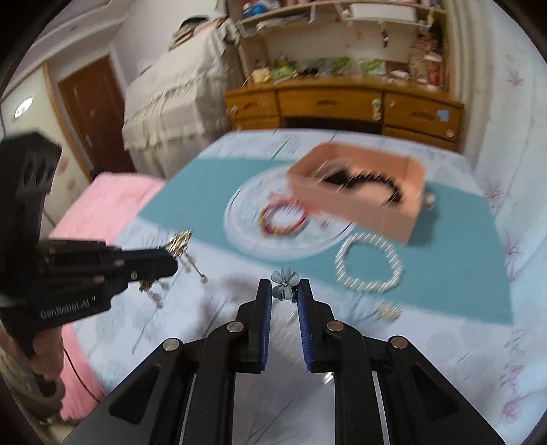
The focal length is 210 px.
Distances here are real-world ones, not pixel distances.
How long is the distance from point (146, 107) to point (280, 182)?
1.78 metres

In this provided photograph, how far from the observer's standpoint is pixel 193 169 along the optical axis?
46.0cm

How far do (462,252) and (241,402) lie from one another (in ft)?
0.97

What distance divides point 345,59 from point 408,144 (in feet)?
3.63

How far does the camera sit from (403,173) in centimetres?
28.5

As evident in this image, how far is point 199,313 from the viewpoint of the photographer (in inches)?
8.24

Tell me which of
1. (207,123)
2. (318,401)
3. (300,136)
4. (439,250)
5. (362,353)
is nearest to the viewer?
(362,353)

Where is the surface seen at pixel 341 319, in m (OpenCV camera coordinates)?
(0.055, 0.078, 0.181)

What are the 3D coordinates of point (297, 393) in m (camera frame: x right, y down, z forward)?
(0.013, 0.133, 0.142)

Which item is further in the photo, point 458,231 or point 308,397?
point 458,231

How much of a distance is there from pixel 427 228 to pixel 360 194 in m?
0.11

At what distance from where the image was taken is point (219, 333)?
0.07 meters

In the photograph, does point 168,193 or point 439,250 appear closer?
point 439,250

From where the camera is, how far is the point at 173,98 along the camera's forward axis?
1.07 meters

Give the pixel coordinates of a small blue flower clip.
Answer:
(283, 282)

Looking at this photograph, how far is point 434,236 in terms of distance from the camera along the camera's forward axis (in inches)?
8.53

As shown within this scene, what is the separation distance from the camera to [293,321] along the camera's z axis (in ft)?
0.62

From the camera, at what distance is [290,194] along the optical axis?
0.32 meters
